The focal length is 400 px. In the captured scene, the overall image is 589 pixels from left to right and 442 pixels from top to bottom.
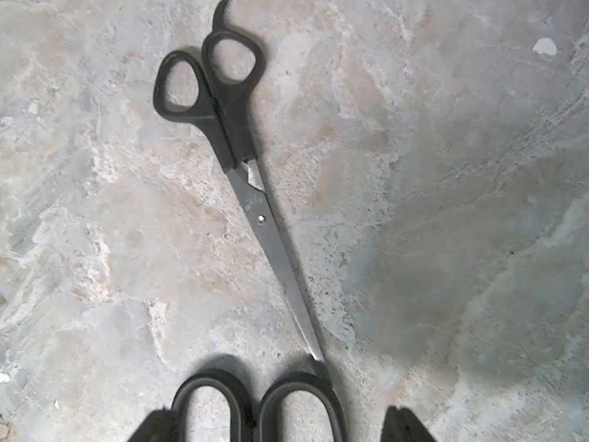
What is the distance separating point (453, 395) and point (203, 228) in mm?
117

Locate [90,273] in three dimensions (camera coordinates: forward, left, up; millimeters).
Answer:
(176, 93, -22)

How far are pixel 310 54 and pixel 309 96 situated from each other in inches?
0.73

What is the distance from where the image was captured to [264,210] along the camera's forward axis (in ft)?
0.547

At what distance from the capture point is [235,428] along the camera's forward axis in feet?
0.512

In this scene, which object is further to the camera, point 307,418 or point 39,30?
point 39,30

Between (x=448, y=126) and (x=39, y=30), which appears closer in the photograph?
(x=448, y=126)

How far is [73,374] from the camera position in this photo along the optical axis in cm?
17.2

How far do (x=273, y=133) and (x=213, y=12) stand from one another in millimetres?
64

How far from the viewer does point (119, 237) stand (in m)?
0.177

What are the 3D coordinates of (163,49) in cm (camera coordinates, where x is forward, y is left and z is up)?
(18.4, 6.3, 7.7)

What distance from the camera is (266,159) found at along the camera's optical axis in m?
0.173

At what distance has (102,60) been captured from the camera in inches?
7.35

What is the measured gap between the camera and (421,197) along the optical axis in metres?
0.165

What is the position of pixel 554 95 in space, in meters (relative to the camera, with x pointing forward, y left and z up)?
(0.164, -0.103, 0.047)

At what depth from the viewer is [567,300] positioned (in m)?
0.155

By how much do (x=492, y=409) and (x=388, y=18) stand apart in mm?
152

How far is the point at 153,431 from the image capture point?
0.288 feet

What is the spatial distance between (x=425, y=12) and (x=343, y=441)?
16.6 cm
